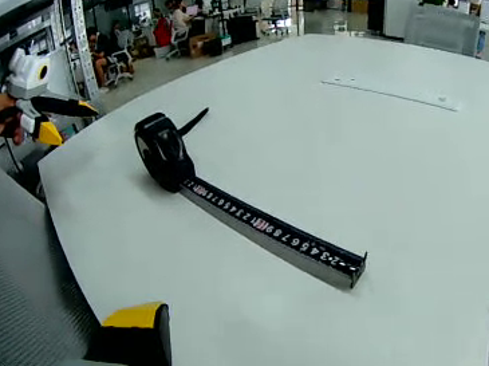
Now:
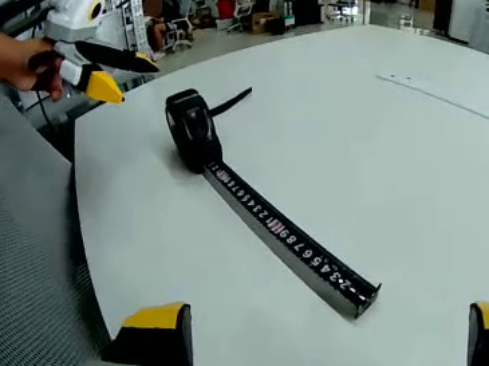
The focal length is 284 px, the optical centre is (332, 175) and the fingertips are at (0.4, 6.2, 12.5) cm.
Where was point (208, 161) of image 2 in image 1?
[183, 179]
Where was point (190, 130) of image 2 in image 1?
[164, 152]
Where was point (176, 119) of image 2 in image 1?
[148, 143]
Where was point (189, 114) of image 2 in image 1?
[161, 136]
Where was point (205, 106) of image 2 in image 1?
[174, 127]
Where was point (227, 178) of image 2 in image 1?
[204, 192]
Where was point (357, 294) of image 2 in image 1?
[347, 266]
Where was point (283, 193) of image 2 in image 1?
[259, 196]
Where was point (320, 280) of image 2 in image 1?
[312, 261]
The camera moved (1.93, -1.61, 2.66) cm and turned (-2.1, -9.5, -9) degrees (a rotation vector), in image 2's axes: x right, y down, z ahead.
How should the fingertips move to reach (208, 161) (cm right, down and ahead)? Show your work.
In image 1: (183, 179)
Lens distortion: too large to triangulate
Depth ~ 30.7 cm
Right of the camera ~ -14.4 cm
Down from the camera ~ -1.6 cm
From the fingertips = (right, down, depth) - fingertips = (-14.4, -1.6, 30.7) - (0.4, 6.2, 12.5) = (-14.8, -7.8, 18.2) cm
Between the fingers? no
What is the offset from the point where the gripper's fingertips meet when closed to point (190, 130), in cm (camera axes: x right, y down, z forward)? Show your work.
In image 1: (164, 152)
Lens distortion: too large to triangulate
Depth ~ 28.5 cm
Right of the camera ~ -15.7 cm
Down from the camera ~ -4.9 cm
From the fingertips = (right, down, depth) - fingertips = (-15.7, -4.9, 28.5) - (0.4, 6.2, 12.5) = (-16.1, -11.1, 16.0) cm
Between the fingers? no
